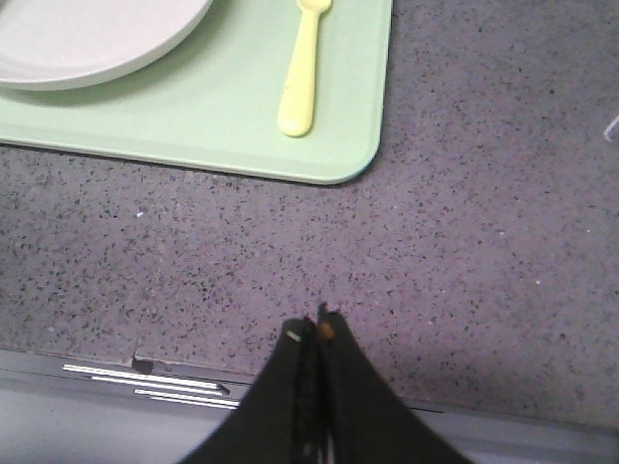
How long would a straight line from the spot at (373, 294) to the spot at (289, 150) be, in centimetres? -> 10.7 cm
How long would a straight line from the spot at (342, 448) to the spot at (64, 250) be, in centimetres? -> 26.8 cm
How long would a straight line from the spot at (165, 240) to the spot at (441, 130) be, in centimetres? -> 19.1 cm
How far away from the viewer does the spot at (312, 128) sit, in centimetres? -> 32.5 cm
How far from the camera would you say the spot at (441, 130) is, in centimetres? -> 32.8 cm
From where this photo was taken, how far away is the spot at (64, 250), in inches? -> 11.4 in
